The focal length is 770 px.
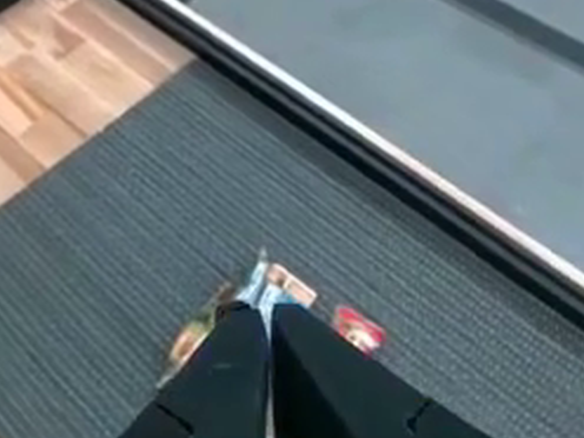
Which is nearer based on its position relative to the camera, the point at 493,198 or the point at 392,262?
the point at 392,262

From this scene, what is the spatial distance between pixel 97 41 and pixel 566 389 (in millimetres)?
522

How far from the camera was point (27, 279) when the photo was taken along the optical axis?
1.977 feet

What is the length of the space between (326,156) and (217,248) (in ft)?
0.42

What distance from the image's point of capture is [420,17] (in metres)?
2.00

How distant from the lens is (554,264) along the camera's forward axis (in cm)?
60.3

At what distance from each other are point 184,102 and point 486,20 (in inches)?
57.89

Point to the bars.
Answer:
(354, 330)

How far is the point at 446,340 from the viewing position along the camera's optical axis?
58.0cm

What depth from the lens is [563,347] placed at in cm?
57.9

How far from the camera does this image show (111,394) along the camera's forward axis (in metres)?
0.55

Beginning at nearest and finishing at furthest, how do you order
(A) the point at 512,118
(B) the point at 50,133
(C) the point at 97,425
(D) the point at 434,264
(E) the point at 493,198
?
(C) the point at 97,425 < (D) the point at 434,264 < (B) the point at 50,133 < (E) the point at 493,198 < (A) the point at 512,118

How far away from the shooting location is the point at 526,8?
2.02 metres

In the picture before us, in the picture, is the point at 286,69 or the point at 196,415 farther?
the point at 286,69

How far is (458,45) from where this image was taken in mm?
1941

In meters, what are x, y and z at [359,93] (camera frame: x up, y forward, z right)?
(0.299, 1.846, 0.151)

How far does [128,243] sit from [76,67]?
0.707ft

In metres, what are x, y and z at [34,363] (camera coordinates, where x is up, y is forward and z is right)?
(-0.110, 0.563, -0.196)
